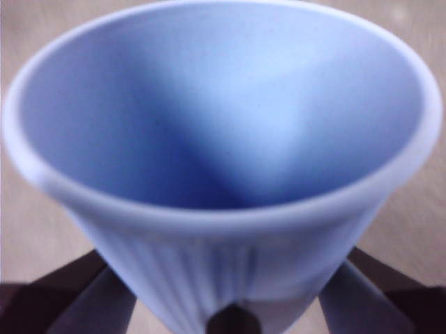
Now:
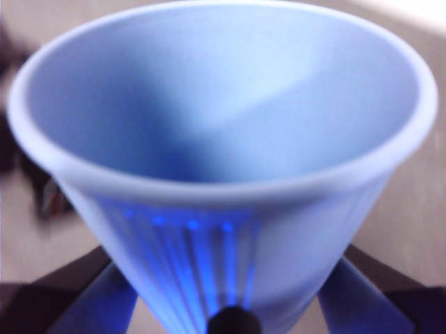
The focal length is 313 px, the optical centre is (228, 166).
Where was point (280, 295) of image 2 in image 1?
moved
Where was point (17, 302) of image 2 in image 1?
on the gripper
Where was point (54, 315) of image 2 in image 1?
on the gripper
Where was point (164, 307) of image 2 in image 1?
moved
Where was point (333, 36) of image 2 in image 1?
moved
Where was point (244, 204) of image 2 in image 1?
moved
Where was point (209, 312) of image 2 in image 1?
moved
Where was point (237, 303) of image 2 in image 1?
moved
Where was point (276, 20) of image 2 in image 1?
moved
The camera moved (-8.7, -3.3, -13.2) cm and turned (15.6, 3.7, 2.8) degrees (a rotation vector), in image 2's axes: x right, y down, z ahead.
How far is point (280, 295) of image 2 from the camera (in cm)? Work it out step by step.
In image 1: it moved, so can't triangulate
Depth ≈ 7.2 cm
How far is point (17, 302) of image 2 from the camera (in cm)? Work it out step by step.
In image 1: it moves with the camera, so can't triangulate
Depth ≈ 5.4 cm
